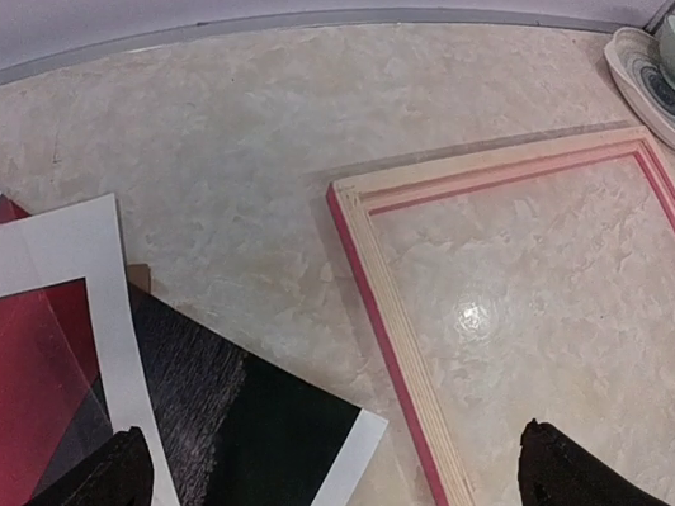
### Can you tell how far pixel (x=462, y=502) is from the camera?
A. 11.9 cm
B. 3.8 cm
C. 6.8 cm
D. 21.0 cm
D. 21.0 cm

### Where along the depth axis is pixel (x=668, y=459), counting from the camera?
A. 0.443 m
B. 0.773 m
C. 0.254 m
C. 0.254 m

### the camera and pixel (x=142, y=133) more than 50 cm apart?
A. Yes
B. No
B. No

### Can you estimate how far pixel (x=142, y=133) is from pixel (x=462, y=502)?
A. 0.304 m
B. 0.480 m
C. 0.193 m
A. 0.304 m

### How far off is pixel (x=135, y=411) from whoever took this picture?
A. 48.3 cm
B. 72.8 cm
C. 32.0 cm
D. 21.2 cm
D. 21.2 cm

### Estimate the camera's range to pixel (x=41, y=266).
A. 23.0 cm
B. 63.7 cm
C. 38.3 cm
A. 23.0 cm

